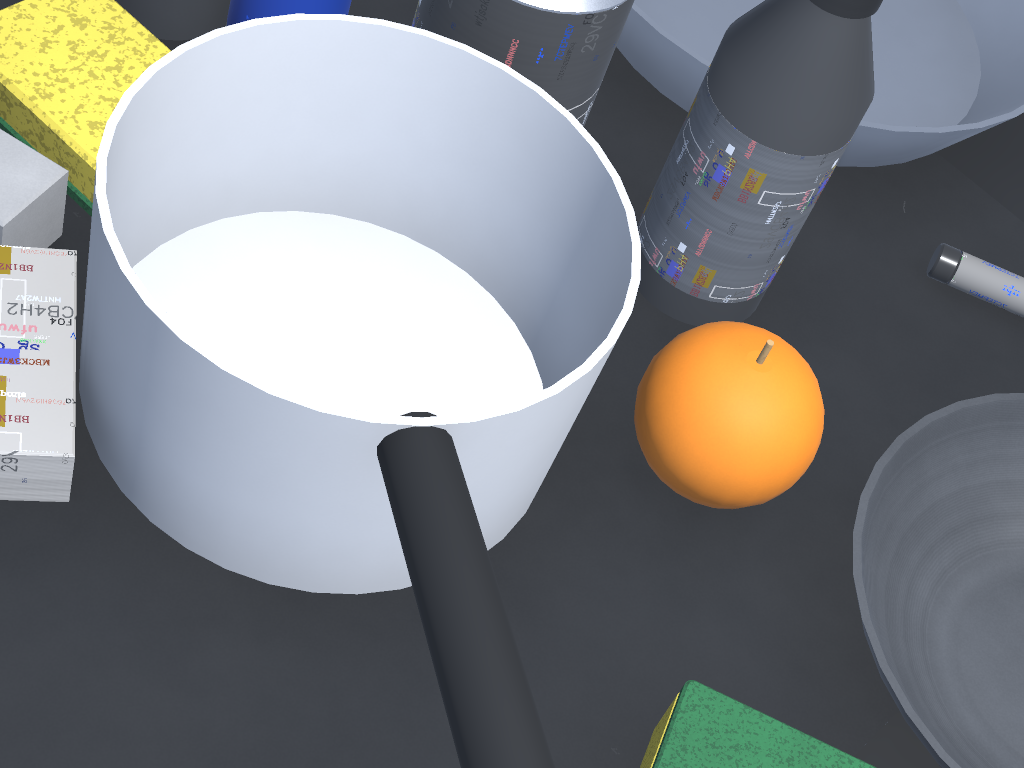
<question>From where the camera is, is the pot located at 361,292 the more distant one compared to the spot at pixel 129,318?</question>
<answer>yes</answer>
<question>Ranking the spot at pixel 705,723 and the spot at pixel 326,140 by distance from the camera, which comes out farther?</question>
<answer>the spot at pixel 326,140</answer>
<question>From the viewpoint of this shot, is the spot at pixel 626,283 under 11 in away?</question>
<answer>no</answer>
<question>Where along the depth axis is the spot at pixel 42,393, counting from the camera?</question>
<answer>22.6 in</answer>
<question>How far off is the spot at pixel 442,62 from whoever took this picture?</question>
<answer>24.6 in</answer>
